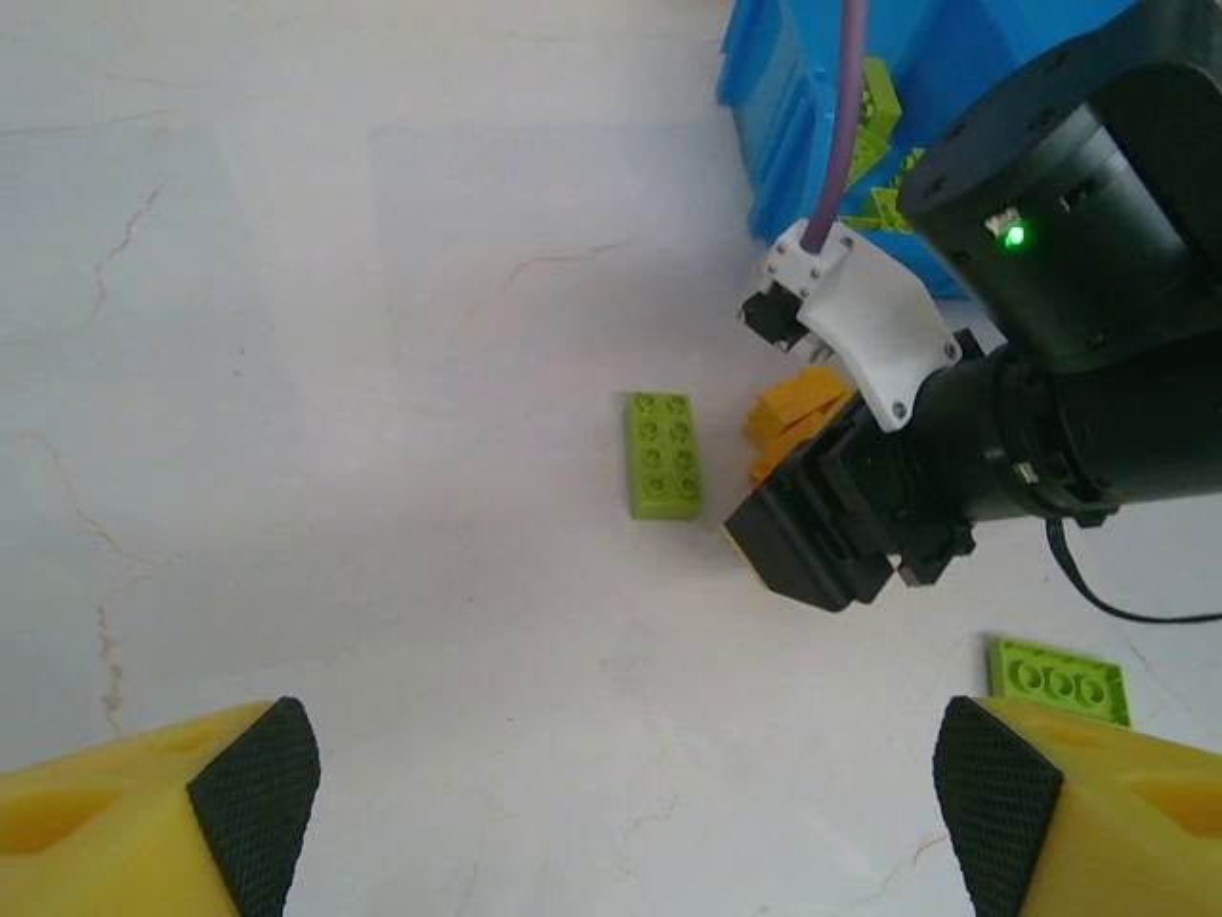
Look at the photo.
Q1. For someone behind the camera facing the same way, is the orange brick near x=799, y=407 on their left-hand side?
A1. no

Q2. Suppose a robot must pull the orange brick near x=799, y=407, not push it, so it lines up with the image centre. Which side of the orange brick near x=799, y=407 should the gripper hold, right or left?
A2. left

